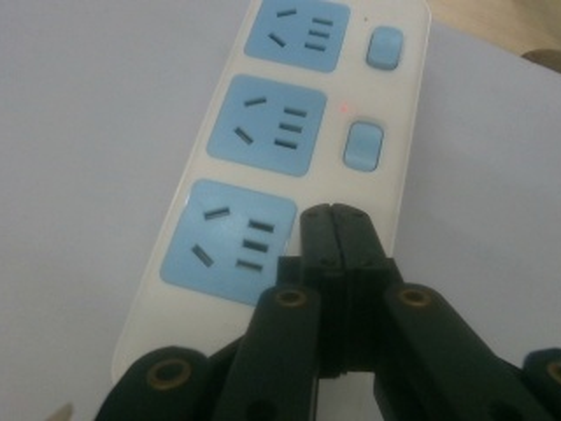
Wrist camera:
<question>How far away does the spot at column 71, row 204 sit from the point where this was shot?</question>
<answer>15.4 centimetres</answer>
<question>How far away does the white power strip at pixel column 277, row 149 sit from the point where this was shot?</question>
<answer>12.6 centimetres</answer>
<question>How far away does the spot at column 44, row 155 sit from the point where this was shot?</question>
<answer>16.2 centimetres</answer>
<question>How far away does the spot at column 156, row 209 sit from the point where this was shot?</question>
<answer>15.3 centimetres</answer>
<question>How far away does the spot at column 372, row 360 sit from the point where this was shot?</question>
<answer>7.9 centimetres</answer>
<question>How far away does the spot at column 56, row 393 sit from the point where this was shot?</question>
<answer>13.1 centimetres</answer>
